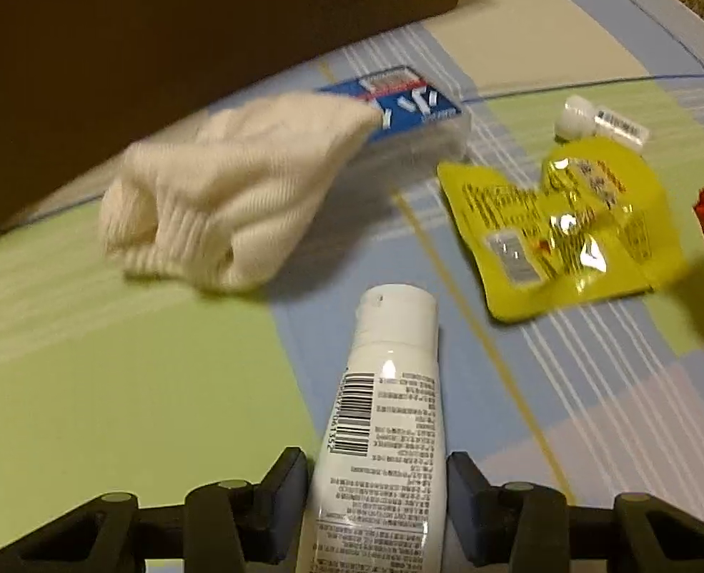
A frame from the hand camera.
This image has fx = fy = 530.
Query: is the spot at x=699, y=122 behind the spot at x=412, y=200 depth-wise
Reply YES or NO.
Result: YES.
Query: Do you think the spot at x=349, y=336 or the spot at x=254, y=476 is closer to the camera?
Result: the spot at x=254, y=476
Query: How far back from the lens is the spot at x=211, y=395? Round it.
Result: 18 centimeters from the camera.
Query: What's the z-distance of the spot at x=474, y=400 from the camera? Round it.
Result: The spot at x=474, y=400 sits about 18 centimeters away.
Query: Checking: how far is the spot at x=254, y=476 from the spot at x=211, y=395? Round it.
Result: I get 3 centimeters.
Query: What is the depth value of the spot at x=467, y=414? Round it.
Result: Roughly 18 centimeters.
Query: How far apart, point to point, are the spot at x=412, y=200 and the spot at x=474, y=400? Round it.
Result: About 10 centimeters.
